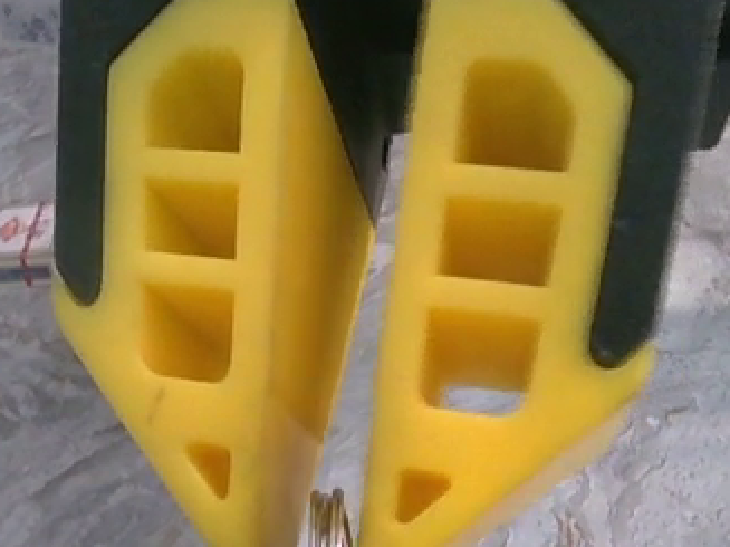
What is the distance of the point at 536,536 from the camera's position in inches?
12.87

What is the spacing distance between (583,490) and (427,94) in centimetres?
29.1

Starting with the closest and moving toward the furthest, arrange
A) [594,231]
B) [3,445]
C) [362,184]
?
[594,231] < [362,184] < [3,445]

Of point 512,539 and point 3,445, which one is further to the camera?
point 3,445

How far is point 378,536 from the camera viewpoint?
86 mm

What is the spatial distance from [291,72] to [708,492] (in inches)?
12.15

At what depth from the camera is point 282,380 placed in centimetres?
9.4

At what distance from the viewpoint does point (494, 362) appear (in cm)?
9.1

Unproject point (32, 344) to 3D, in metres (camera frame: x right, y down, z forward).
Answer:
(-0.166, 0.035, 0.425)

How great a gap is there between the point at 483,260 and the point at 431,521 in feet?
0.089

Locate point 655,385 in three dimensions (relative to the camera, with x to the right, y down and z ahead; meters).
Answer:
(0.128, 0.050, 0.395)

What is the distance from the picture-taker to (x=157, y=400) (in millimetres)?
90

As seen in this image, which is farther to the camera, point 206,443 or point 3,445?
point 3,445

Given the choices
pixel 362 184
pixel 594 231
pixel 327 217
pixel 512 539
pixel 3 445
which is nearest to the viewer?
pixel 594 231

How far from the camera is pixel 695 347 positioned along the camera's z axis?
0.416 meters

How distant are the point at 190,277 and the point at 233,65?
0.022 m

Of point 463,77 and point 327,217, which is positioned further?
point 327,217

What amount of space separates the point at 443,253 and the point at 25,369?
1.209 feet

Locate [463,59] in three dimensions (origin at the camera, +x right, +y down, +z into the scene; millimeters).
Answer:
(9, -20, 85)

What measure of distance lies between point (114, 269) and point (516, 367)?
0.141ft

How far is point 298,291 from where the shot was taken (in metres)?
0.098

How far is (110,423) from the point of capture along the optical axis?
380 millimetres

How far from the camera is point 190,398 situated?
0.090 m
